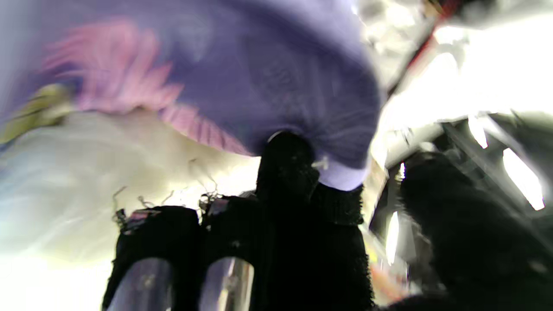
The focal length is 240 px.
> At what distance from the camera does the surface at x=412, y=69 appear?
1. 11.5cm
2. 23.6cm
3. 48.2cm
2
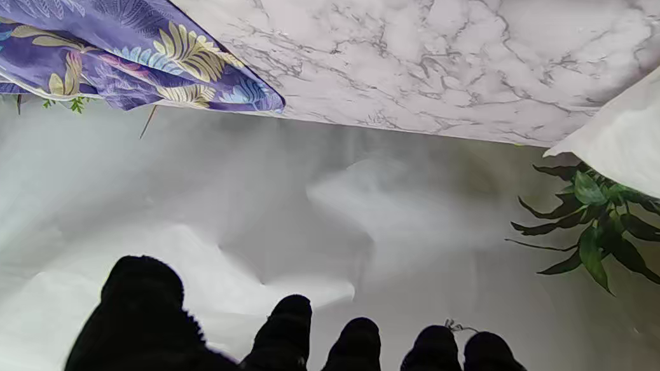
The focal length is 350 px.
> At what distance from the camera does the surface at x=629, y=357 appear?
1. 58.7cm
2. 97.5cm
1
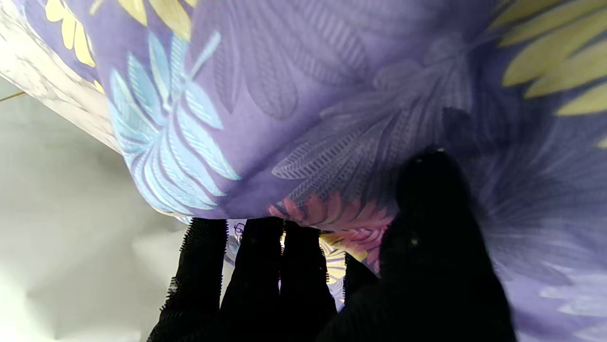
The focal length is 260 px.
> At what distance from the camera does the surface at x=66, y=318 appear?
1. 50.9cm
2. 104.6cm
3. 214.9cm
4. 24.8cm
1
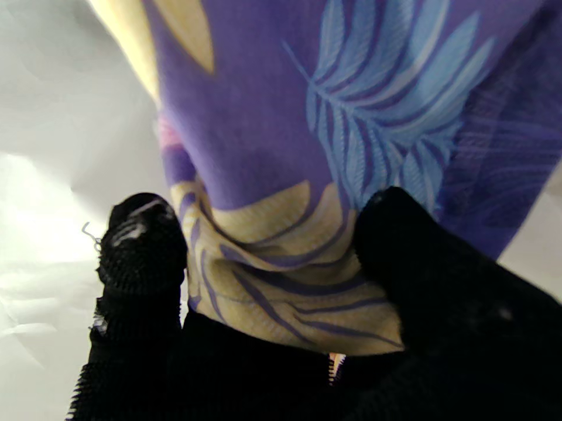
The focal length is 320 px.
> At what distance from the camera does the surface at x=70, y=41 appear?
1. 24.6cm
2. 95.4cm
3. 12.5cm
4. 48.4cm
4
